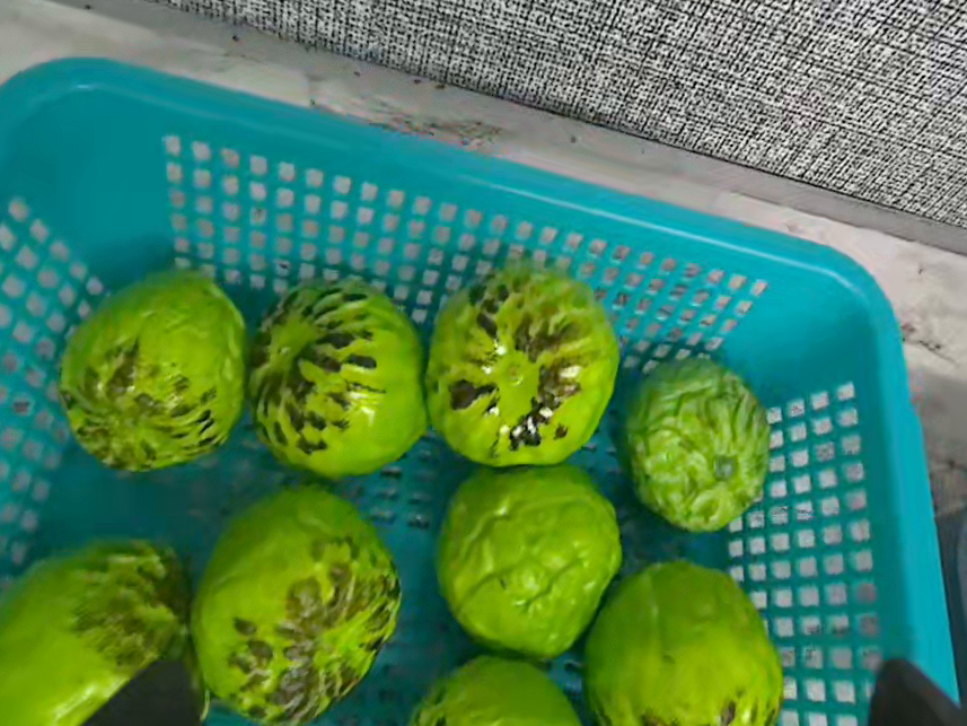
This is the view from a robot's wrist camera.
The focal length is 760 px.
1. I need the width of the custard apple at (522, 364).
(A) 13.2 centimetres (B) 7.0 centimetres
B
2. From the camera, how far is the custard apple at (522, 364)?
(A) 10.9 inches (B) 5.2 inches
A
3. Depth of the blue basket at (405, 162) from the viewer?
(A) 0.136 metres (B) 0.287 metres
B
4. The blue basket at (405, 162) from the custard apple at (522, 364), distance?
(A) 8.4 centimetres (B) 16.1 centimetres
A
